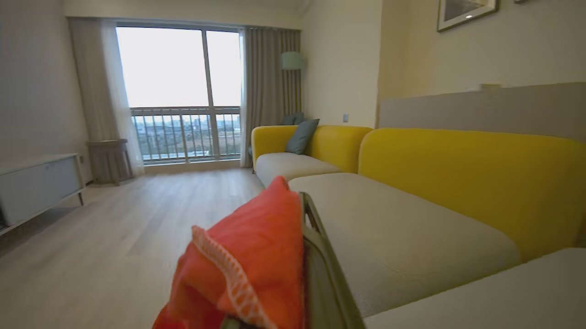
Relative to the camera, the point at (252, 20) sits at a depth of 3.4 metres.
The point at (194, 19) lies at a distance from the point at (96, 121) of about 1.9 metres.
The point at (274, 43) appears at a camera distance of 3.6 metres.
